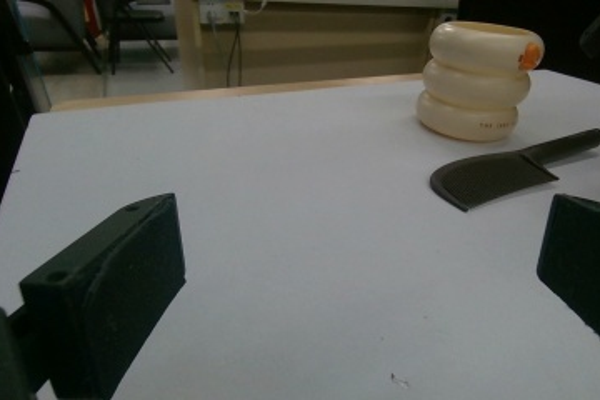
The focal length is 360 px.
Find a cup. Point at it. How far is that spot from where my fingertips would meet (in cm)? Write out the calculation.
Where the fingertips would meet: pixel (354, 220), depth ≈ 11.2 cm
Cup: pixel (487, 54), depth ≈ 31.0 cm
Ahead = object depth − fingertip depth = 31.0 − 11.2 = 19.8 cm
Right of the fingertips ≈ 13.4 cm
Down from the fingertips ≈ -13.2 cm
Distance = √(ahead² + right² + down²) = √(19.8² + 13.4² + (-13.2)²) = 27.3 cm
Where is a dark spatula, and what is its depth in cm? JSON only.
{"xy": [479, 179], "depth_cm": 27.9}
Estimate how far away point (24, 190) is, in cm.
23.6
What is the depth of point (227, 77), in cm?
153.8
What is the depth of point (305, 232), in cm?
22.1
